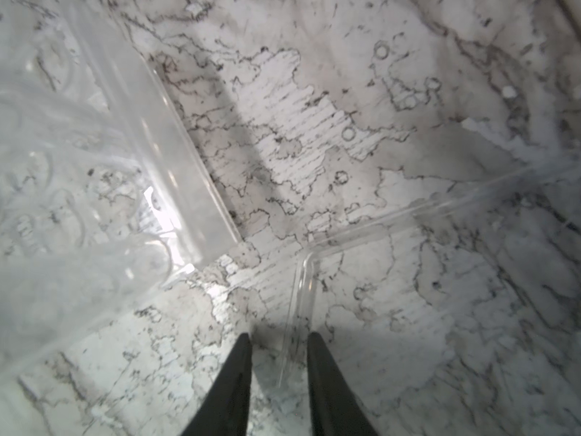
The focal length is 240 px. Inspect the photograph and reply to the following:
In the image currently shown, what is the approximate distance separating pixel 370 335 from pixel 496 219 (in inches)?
2.44

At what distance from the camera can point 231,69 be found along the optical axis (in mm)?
94

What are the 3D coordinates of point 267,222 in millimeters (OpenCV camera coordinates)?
(-9, 2, 97)

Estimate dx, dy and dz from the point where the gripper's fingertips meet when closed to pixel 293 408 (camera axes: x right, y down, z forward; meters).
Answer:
(0.007, 0.025, 0.006)

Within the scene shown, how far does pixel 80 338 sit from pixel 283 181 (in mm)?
108

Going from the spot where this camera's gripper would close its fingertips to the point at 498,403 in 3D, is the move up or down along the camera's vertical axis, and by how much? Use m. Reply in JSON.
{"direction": "down", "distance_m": 0.018}

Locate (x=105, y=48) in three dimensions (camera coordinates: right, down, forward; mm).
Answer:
(-76, -65, 95)

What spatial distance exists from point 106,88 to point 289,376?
134 mm

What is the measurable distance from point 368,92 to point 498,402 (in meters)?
0.121

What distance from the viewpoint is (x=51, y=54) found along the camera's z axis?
0.313 feet

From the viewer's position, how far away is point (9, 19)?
0.312 feet

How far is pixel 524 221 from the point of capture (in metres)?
0.094

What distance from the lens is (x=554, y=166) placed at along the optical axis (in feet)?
0.303

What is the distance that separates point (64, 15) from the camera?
3.71 inches

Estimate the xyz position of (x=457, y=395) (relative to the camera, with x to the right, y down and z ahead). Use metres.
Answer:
(0.064, 0.064, 0.099)

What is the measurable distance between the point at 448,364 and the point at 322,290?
0.178 feet

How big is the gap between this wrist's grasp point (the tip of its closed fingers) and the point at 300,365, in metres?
0.013

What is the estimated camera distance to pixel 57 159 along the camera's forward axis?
0.098 m

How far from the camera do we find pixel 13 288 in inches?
4.04

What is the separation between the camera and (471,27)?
9.0 cm

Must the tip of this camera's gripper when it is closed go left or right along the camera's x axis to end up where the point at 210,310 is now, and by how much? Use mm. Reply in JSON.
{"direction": "left", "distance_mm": 28}

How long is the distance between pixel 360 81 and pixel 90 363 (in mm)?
156
